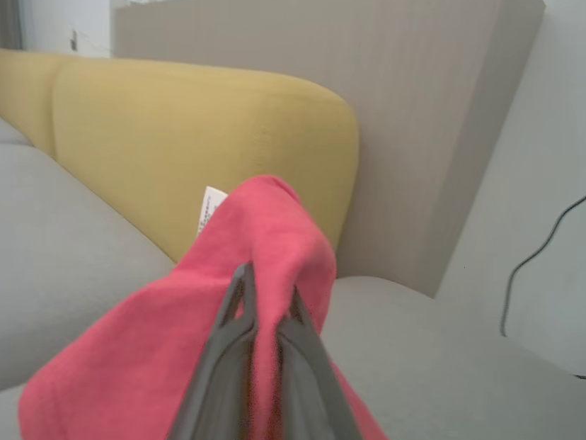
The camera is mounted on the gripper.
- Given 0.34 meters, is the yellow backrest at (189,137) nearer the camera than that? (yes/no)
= no
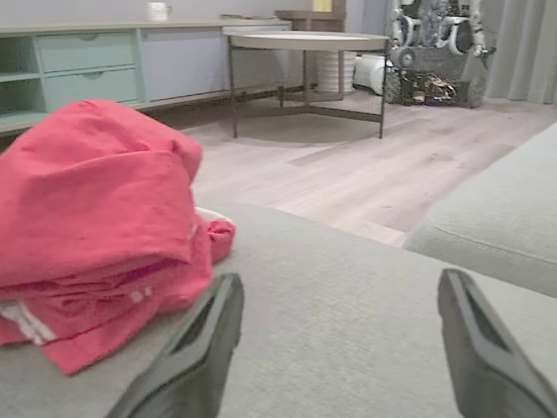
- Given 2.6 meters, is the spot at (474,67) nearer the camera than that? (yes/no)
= no
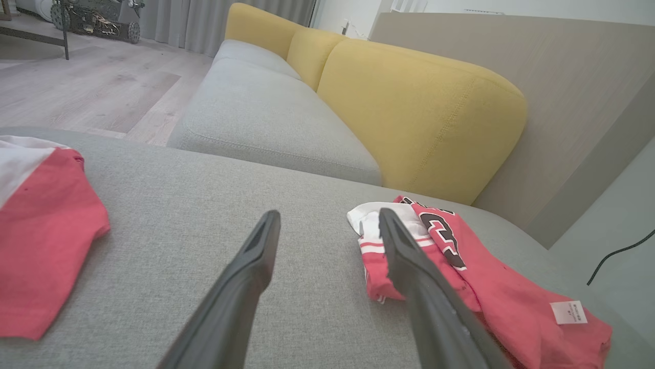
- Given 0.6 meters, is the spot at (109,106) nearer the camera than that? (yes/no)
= no
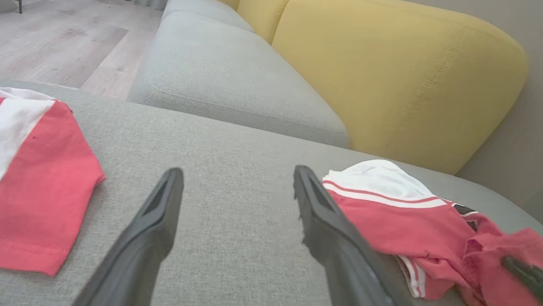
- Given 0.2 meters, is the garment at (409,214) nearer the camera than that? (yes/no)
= no
